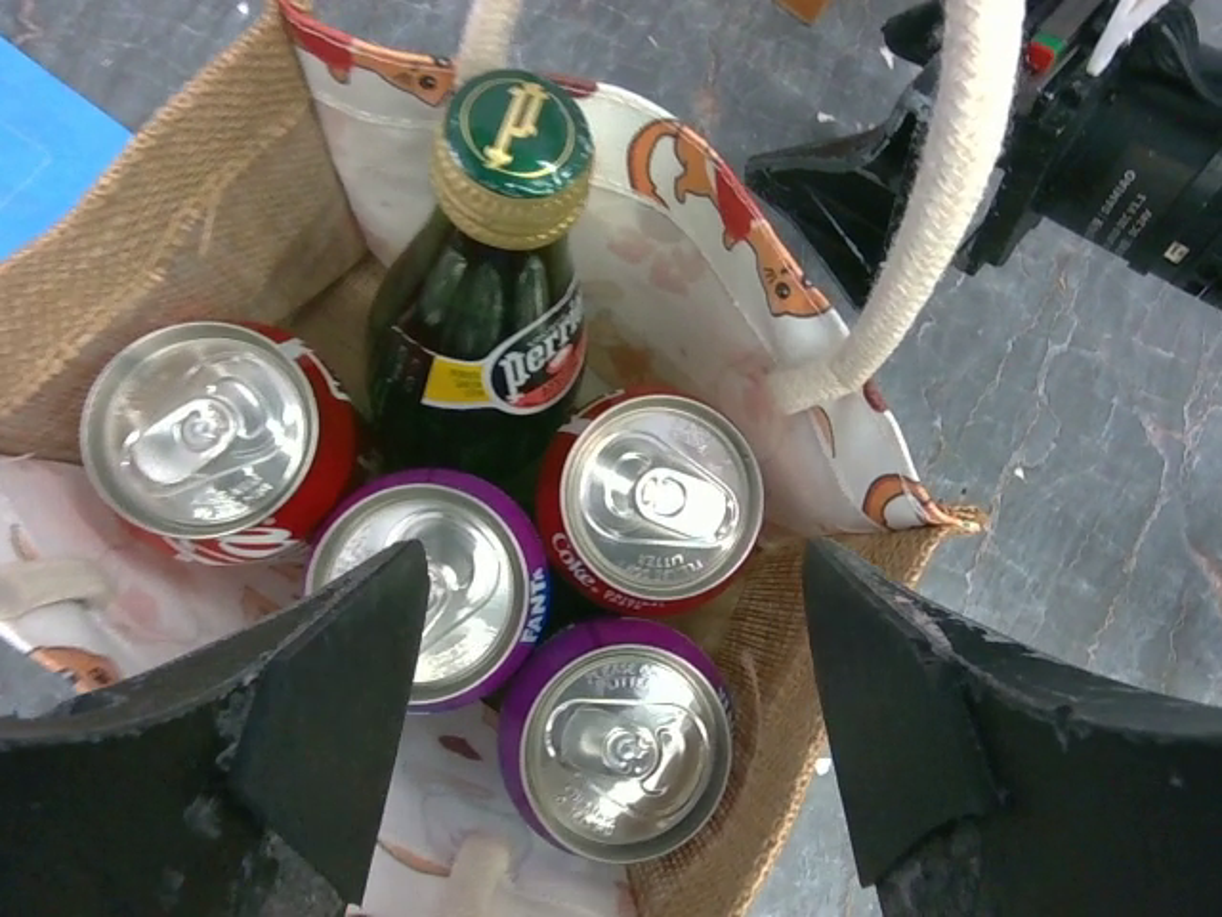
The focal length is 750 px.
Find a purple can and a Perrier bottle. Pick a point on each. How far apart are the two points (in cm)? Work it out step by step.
Purple can: at (489, 593), depth ≈ 18.5 cm
Perrier bottle: at (478, 319), depth ≈ 16.5 cm
Gap across the image ≈ 6.4 cm
Depth gap = 18.5 - 16.5 = 2.0 cm
Straight-line distance = √(gap across the image² + depth gap²) = √(6.4² + 2.0²) = 6.7 cm
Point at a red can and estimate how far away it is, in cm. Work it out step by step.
Location: (218, 430)
Opposite edges: (127, 345), (312, 530)
Span in pixels = √((312 - 127)² + (530 - 345)²) = 262 px
Physical span ≈ 6.1 cm
Distance = focal length × physical span / span in pixels = 750 × 6.1 / 262 = 17.5 cm
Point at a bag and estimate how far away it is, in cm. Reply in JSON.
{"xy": [264, 199], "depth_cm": 18.9}
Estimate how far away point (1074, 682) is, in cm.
7.8
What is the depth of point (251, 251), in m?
0.197
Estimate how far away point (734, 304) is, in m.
0.197
